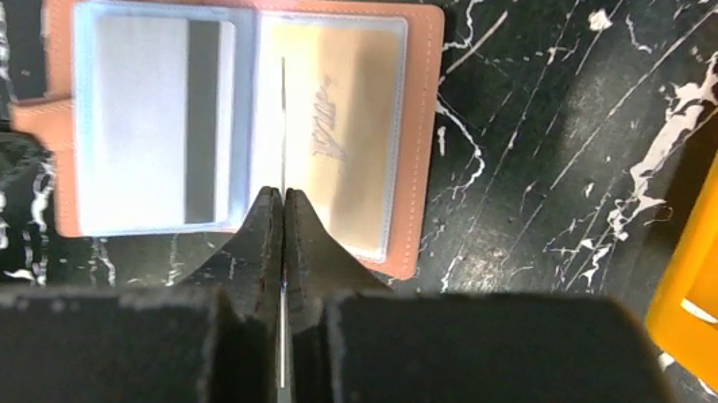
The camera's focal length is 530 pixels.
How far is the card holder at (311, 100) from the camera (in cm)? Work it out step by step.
Physical span ≈ 14.8 cm
Edge pixels: (45, 98), (431, 143)
Span in pixels = √((431 - 45)² + (143 - 98)²) = 389 px
Depth = focal length × physical span / span in pixels = 530 × 14.8 / 389 = 20.2 cm
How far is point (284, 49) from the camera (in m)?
0.206
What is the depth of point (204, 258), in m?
0.256
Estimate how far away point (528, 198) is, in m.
0.189
